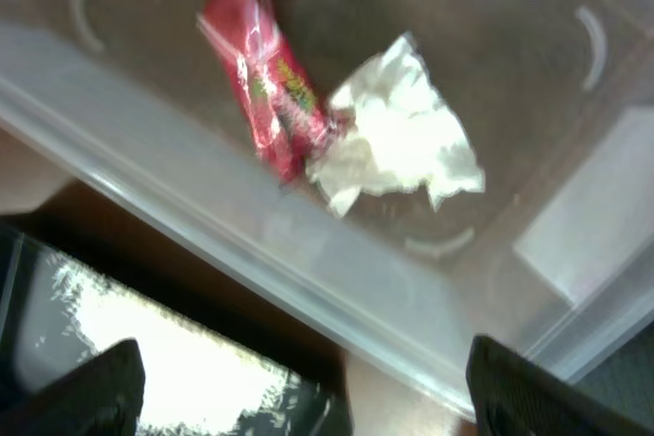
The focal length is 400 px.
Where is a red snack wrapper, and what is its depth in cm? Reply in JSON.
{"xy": [292, 126], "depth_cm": 18.8}
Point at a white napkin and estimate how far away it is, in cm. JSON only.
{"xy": [402, 150], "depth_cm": 18.5}
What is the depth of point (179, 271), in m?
0.261
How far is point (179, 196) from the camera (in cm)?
15.8
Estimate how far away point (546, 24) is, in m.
0.191
